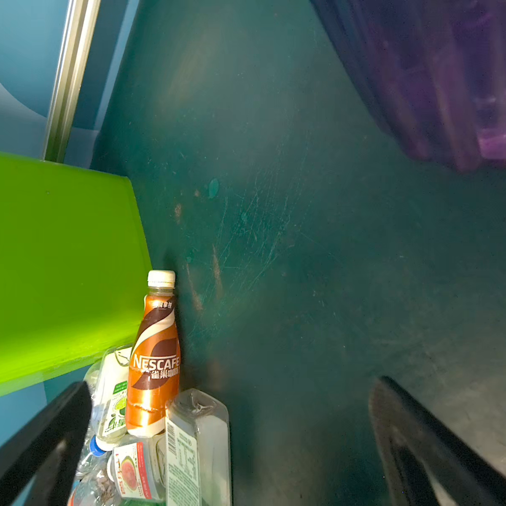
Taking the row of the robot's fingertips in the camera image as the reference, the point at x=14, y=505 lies below it.
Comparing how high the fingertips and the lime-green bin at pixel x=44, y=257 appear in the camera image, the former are lower.
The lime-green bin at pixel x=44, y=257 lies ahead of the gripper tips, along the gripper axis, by 21 centimeters.
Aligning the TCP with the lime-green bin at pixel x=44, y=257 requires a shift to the left.
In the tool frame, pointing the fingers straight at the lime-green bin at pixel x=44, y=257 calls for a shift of 19 centimeters to the left and 7 centimeters down.
